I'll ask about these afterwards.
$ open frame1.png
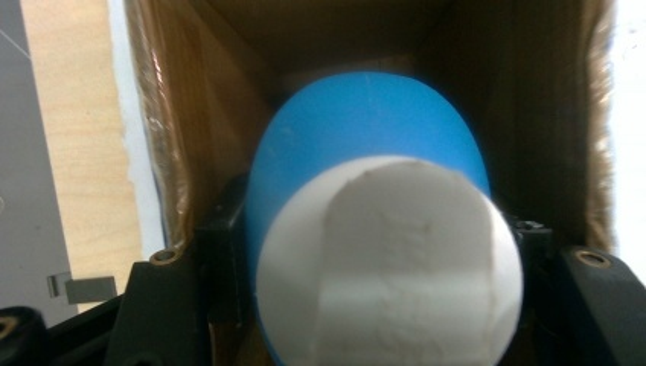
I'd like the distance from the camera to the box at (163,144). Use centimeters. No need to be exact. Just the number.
8
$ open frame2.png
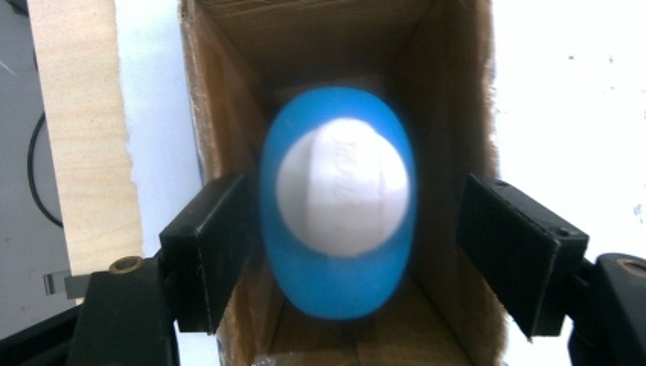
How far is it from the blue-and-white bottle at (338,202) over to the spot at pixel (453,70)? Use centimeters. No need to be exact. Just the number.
9
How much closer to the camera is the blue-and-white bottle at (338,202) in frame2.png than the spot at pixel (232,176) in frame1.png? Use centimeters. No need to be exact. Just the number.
2
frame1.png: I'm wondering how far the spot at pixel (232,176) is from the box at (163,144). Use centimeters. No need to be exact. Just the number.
2
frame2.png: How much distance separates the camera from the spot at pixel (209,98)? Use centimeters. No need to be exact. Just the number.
12
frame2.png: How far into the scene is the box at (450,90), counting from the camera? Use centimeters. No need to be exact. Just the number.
13
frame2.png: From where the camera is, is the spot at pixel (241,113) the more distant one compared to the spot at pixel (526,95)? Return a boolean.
False
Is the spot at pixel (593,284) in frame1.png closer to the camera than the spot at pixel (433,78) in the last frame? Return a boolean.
True
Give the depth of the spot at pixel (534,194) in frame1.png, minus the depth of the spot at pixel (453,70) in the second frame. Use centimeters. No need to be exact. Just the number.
-5
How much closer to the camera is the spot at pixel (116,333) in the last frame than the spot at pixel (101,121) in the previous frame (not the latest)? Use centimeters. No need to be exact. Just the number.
22
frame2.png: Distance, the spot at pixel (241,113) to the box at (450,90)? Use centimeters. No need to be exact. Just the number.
9
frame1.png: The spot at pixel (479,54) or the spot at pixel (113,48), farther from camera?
spot at pixel (113,48)
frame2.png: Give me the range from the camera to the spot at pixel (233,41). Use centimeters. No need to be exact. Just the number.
15
